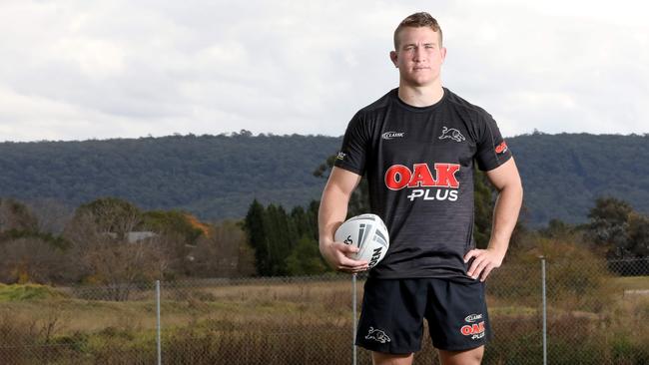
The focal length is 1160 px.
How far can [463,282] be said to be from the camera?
504 centimetres

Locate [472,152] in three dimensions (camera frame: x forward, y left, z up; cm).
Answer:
(504, -65, 13)

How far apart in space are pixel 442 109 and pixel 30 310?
1592cm

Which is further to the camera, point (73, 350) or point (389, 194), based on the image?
point (73, 350)

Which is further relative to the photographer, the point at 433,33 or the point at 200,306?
the point at 200,306

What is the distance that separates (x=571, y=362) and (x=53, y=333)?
7.22 meters

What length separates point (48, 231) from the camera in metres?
51.8

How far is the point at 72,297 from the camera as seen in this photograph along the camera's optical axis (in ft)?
79.7

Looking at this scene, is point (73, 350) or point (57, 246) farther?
point (57, 246)

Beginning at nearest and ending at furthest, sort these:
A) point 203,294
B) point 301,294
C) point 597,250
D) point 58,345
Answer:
point 58,345
point 301,294
point 203,294
point 597,250

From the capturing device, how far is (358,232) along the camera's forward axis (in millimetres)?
4680

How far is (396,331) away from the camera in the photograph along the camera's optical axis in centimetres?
502

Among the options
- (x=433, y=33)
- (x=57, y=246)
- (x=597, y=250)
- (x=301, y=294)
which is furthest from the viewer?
(x=57, y=246)

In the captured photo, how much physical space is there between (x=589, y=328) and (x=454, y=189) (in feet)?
39.5

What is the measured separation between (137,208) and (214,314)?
3695cm

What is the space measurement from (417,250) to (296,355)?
10504mm

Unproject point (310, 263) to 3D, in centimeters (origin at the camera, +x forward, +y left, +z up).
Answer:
(3847, 48, -271)

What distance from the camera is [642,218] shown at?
129ft

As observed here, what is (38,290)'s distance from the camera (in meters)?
26.0

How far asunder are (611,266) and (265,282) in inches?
260

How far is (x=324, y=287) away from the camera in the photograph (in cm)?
1880

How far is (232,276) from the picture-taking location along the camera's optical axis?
4581 cm

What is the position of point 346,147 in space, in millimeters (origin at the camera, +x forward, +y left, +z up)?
(5027, -98, 154)
